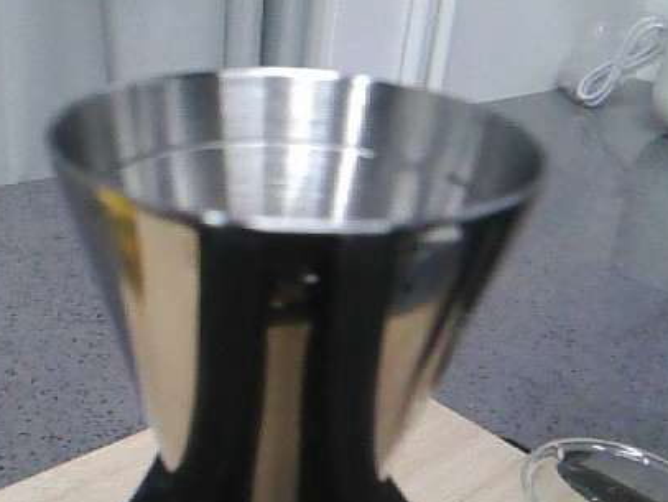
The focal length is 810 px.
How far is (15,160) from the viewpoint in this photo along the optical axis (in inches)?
23.03

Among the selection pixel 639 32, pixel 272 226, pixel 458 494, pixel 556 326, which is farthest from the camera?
pixel 639 32

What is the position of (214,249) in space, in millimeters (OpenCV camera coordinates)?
(-9, 0, 61)

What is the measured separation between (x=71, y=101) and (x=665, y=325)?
1.418ft

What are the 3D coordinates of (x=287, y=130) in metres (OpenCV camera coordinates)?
(-0.006, -0.015, 0.102)

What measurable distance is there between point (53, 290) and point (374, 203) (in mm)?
374

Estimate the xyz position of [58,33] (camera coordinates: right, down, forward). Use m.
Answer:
(-0.198, -0.156, 0.575)

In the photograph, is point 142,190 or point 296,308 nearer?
point 296,308

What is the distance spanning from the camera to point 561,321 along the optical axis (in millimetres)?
479

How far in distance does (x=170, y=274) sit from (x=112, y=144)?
3.2cm

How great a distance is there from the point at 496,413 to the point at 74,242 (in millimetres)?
278

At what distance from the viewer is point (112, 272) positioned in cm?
6.9

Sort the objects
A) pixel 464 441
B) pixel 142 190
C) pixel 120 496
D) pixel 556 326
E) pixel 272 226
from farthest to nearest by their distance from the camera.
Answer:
pixel 556 326 > pixel 464 441 > pixel 120 496 > pixel 142 190 > pixel 272 226

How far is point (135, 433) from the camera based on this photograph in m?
0.300

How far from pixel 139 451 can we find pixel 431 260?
0.250m

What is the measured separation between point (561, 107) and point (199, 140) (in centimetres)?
99.0

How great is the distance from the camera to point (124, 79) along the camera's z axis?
2.114 feet

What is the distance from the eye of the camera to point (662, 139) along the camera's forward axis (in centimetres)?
93.4

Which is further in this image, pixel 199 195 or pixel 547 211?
pixel 547 211

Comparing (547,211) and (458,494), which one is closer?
(458,494)

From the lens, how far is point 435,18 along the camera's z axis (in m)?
0.873

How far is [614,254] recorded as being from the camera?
591mm

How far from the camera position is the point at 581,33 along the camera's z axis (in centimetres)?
110.9
